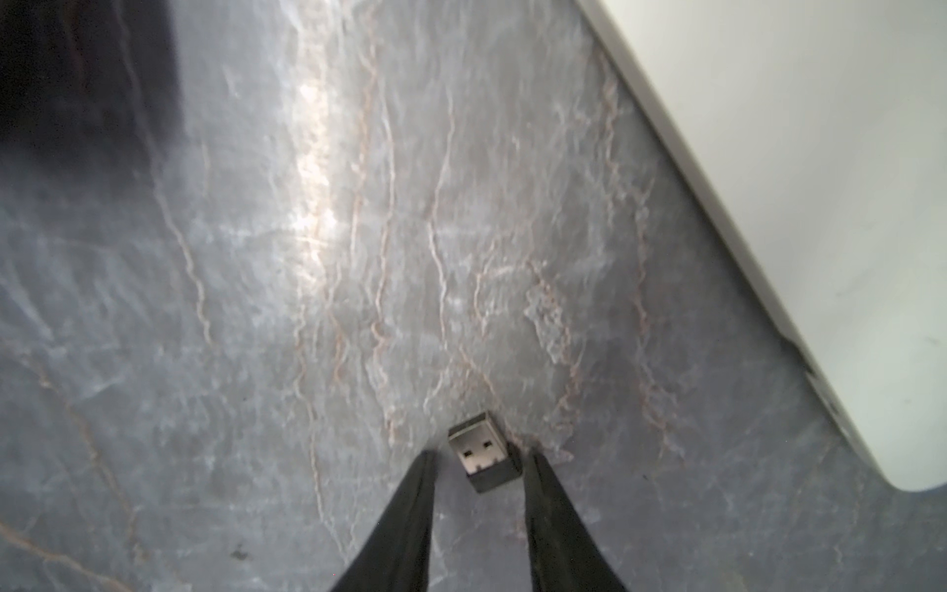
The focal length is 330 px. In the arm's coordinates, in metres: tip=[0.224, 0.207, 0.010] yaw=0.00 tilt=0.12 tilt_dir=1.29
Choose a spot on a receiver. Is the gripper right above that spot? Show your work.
Receiver: at (484, 460)
Spot straight below the gripper: (478, 477)
Offset right in the image ~ 0.001 m
Offset up in the image ~ 0.008 m
Image right, in the arm's axes = (cos(yaw), sin(yaw)) = (cos(0.00), sin(0.00)) = (1.000, 0.000)
Image up, in the arm's axes = (-sin(yaw), cos(yaw)) = (0.000, 1.000)
Move = offset right * image right + offset up * image up = 0.001 * (1.000, 0.000) + 0.008 * (0.000, 1.000) = (0.001, 0.008) m
Target = tip + move = (0.224, 0.207) + (0.001, 0.008) = (0.225, 0.215) m
Distance to move = sqrt(0.001**2 + 0.008**2) = 0.008 m
Lined up (within 0.02 m)? 0.008 < 0.02, so yes
